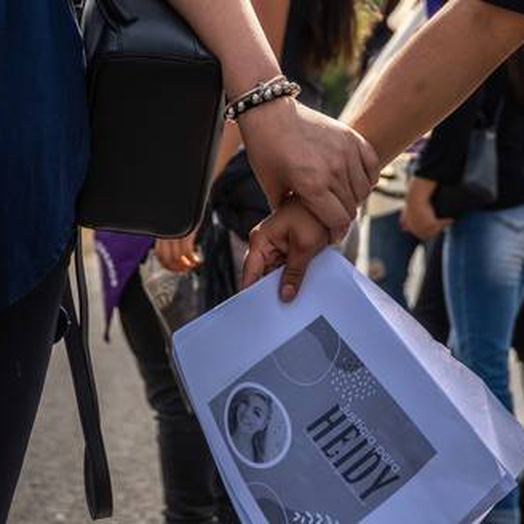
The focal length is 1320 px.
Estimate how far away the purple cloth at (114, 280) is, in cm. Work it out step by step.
Edge pixels: (107, 230), (107, 341)
Physical size ~ 23.0 cm
Apparent size = 341 - 230 = 111 px
Depth = focal length * physical size / apparent size = 1320 * 23.0 / 111 = 273.5 cm
